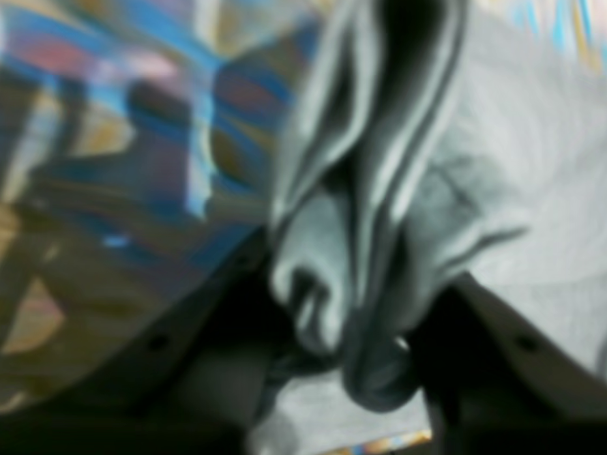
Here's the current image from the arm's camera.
depth to pixel 3,190: 10 centimeters
pixel 163,117 range from camera: 10 centimeters
distance from camera to pixel 332,49: 10 centimeters
spatial distance pixel 163,117 to pixel 3,190: 4 centimeters
pixel 55,301 depth estimate: 11 centimeters
pixel 32,178 camera distance: 10 centimeters
